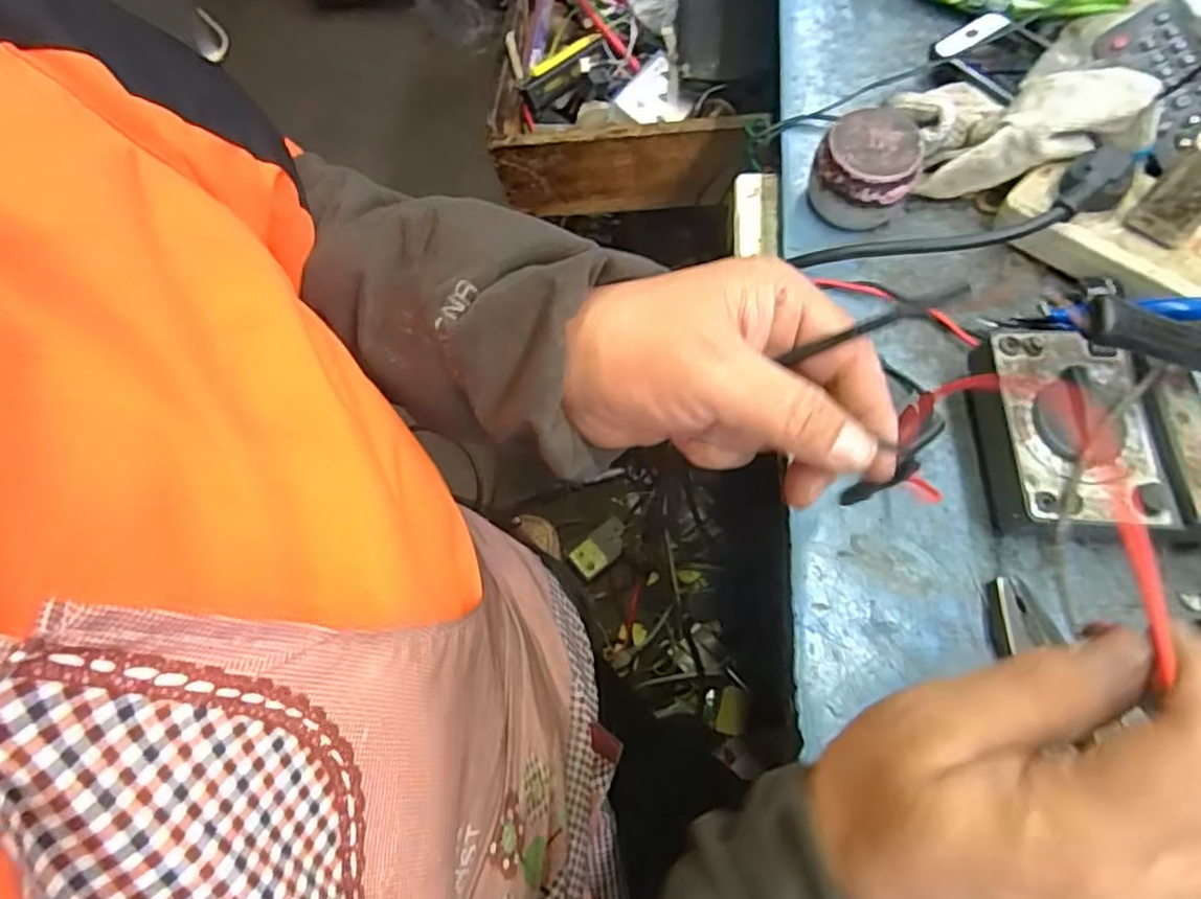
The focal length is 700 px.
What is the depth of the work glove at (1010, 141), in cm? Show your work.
Edges: (920, 133), (1164, 86)
Actual span: about 15.8 cm
Span in the image = sqrt((1164 - 920)^2 + (133 - 86)^2) = 248 px
Distance = focal length * actual span / span in the image = 700 * 15.8 / 248 = 44.6 cm
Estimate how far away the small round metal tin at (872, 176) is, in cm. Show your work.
Edges: (865, 107), (865, 231)
Actual span: about 7.8 cm
Span in the image = 231 - 107 = 124 px
Distance = focal length * actual span / span in the image = 700 * 7.8 / 124 = 44.0 cm
